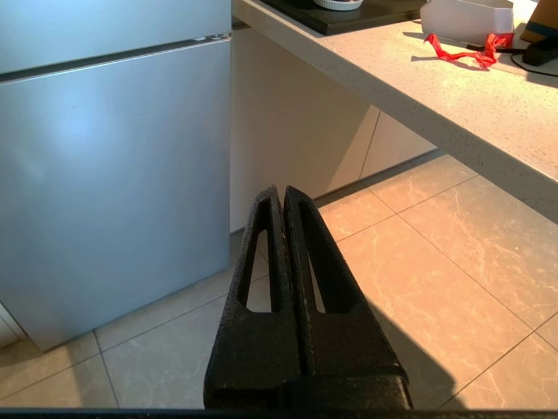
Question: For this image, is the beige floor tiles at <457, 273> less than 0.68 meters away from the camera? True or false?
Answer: False

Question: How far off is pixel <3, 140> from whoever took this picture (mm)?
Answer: 624 millimeters

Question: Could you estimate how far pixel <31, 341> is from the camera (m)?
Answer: 1.047 meters

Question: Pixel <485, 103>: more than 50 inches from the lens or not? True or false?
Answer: False

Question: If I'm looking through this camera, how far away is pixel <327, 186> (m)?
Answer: 1.447 meters

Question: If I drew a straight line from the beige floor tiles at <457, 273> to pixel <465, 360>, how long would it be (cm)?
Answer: 31.8 centimeters

